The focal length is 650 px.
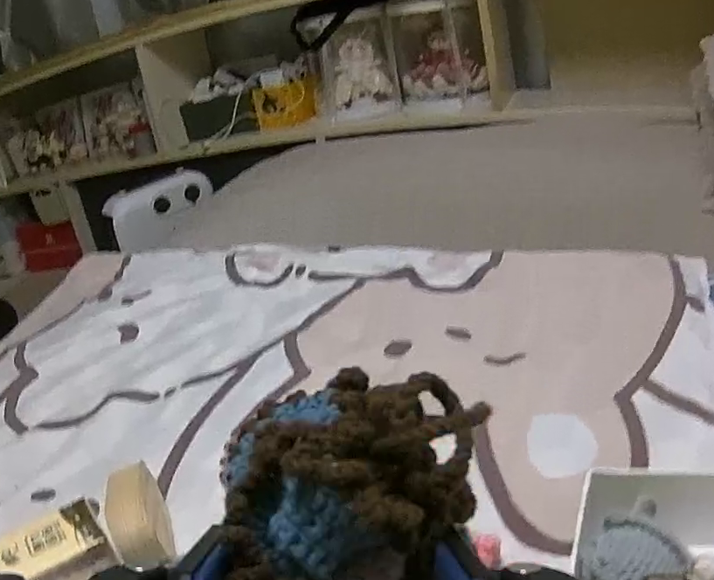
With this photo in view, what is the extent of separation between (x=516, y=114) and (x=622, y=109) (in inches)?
7.45

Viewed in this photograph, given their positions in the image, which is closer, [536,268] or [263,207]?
[536,268]

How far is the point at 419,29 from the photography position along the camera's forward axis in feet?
3.839

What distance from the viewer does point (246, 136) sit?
131.0 centimetres

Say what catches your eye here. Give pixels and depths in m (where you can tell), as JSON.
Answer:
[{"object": "white storage box", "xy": [159, 210]}, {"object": "wide bed", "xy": [498, 193], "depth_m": 0.826}, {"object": "cartoon-print blanket", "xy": [238, 333], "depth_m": 0.589}]

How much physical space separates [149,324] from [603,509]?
1.576 ft

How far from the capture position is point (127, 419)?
0.486 meters

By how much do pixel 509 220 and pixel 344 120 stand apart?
584mm

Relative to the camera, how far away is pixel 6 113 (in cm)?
157.4

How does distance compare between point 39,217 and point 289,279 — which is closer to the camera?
point 289,279

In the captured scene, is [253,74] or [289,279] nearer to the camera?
[289,279]

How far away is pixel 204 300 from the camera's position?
65.8cm

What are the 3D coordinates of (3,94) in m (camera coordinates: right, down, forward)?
(-0.874, -0.520, 1.417)

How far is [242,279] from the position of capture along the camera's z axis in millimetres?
682

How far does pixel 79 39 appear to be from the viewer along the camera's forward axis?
5.298 feet

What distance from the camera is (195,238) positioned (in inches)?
33.90

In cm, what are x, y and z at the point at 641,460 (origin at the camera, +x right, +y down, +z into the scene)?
(17.2, 9.8, 35.3)

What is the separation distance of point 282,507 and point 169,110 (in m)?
1.361
